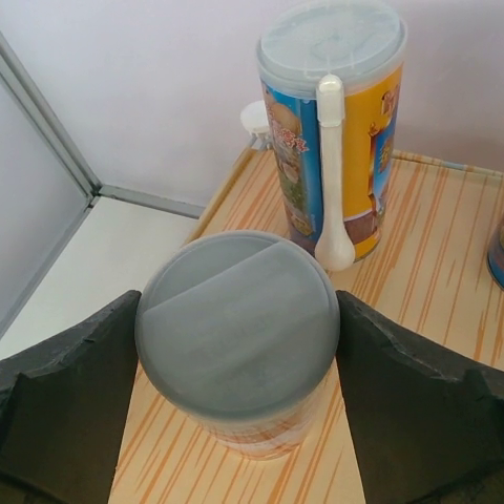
Is the grey lid near 237,315 more than 2in wide, edge to edge? Write 1 for yes and 0 for no. -> 1
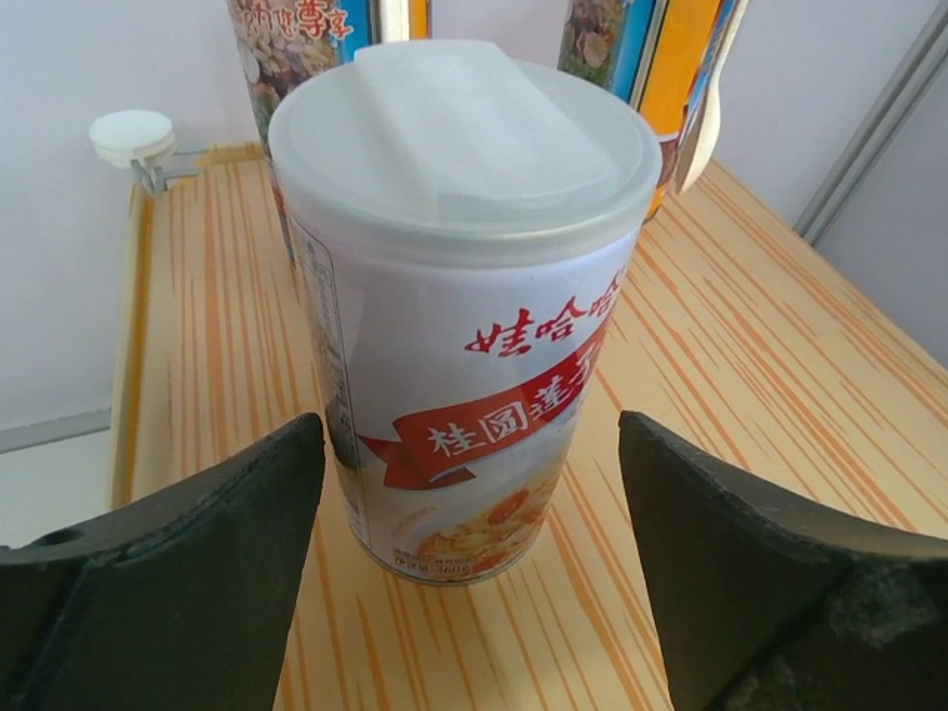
Is the can near 465,230 more than 5in wide, edge to edge? Write 1 for yes and 0 for no. -> 0
